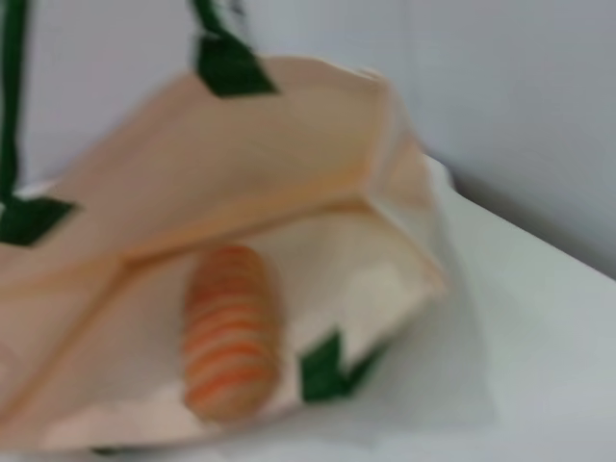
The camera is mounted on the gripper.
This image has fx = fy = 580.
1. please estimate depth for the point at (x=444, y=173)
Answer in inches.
Close to 21.1 in.
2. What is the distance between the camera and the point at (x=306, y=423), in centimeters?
About 36.9 cm from the camera.
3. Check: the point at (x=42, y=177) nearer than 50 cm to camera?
no
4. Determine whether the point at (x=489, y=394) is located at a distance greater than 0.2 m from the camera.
yes
